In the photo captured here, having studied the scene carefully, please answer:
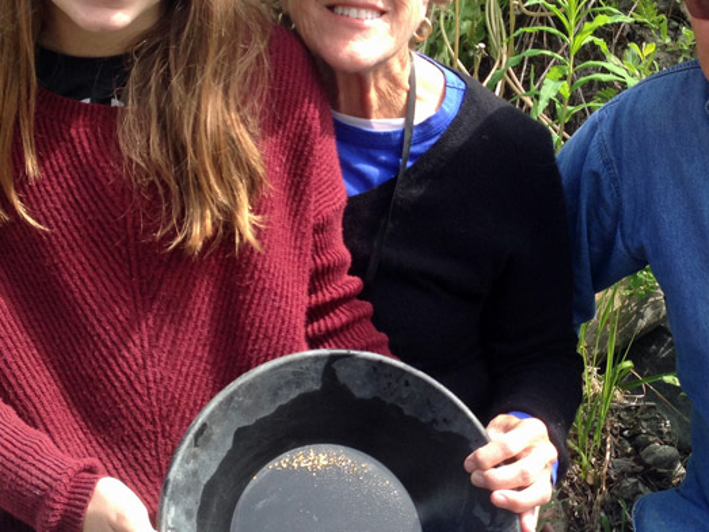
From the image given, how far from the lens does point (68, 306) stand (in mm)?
1896

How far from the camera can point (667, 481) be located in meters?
2.74

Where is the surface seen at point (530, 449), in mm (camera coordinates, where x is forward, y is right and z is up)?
(1853, 302, -314)

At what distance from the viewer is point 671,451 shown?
2.78 meters

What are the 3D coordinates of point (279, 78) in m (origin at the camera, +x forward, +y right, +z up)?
(1.98, -0.13, 0.34)

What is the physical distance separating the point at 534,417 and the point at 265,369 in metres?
0.57

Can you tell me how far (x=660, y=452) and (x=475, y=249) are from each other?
1.02 m

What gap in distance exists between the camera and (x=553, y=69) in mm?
2830

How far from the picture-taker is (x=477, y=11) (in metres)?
3.23

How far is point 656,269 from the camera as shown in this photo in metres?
2.17

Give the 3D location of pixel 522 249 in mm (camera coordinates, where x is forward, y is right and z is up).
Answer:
(2116, 330, 33)

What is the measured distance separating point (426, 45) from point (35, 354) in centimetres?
171

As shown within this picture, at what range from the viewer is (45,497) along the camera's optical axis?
5.79 feet

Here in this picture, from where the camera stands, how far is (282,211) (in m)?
1.95

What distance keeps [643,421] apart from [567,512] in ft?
1.18

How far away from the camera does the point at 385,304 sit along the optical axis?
2.12 meters

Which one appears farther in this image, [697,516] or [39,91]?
[697,516]

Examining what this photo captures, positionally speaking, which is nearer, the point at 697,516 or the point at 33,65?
the point at 33,65

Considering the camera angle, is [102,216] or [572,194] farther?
[572,194]

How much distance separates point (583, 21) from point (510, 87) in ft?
1.07

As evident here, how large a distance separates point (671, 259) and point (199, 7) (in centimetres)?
102
